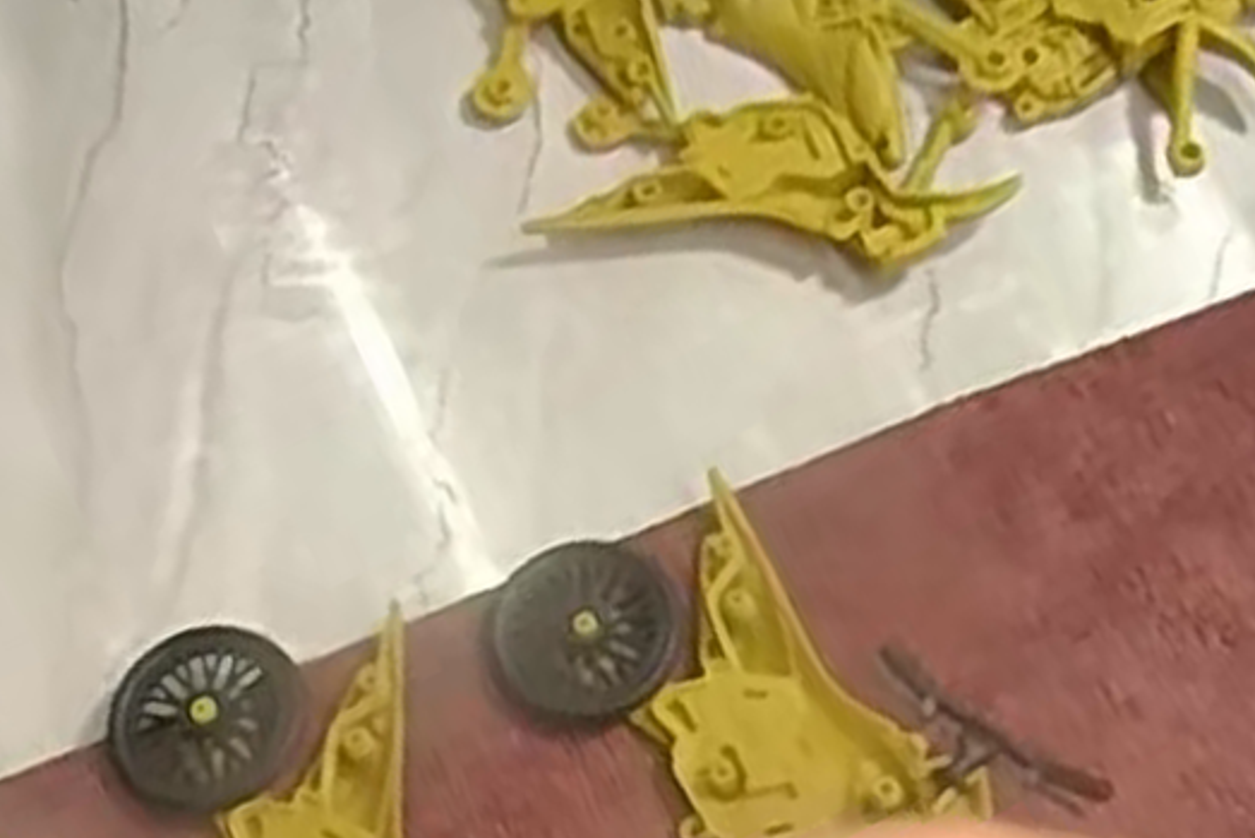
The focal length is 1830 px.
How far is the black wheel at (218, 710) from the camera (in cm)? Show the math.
Endpoints: (106, 721), (304, 721)
True size: about 3.9 cm
Apparent size = 304 - 106 = 198 px
Distance = focal length * true size / apparent size = 1830 * 3.9 / 198 = 36.0 cm
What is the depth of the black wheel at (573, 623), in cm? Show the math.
Endpoints: (484, 634), (686, 634)
True size: about 4.0 cm
Apparent size = 686 - 484 = 202 px
Distance = focal length * true size / apparent size = 1830 * 4.0 / 202 = 36.2 cm
